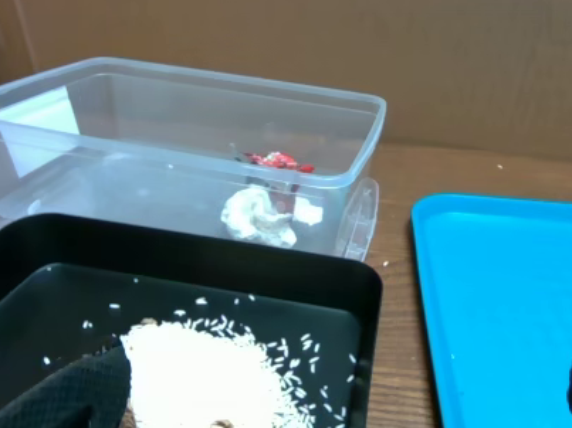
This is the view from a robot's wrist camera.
**camera to the point at (320,343) distance pls
In inches, please. Digits only.**
12.1

**Can you estimate how far the point at (490,102) is from the point at (40,244), in inches? Digits only.**
19.6

**Can you tell how far the point at (40,244) is from the camera, in inches? Digits only.**
14.5

**Could you estimate how far the point at (550,396) is from the camera, in inches? Digits only.**
10.6

**please estimate depth for the point at (195,407)
In inches, please. Digits only.**
10.6

